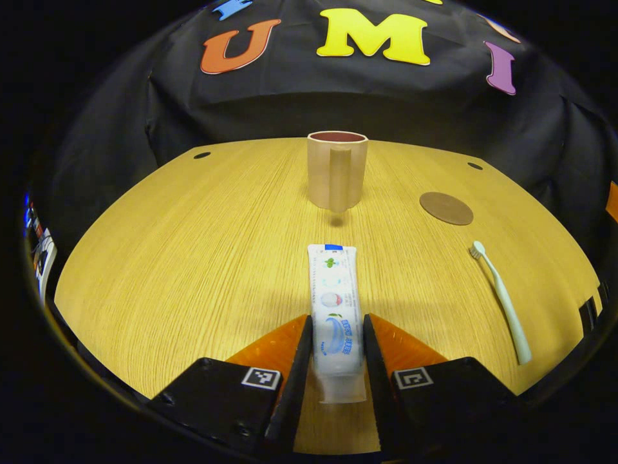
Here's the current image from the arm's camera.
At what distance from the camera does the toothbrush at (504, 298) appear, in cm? About 13cm from the camera.
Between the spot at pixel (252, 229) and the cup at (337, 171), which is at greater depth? I'd go with the spot at pixel (252, 229).
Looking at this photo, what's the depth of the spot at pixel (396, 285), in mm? Approximately 176mm.
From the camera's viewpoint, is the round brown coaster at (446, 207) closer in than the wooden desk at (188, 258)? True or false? False.
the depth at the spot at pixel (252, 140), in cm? Maybe 61cm.
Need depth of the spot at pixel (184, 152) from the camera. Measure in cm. About 64cm.
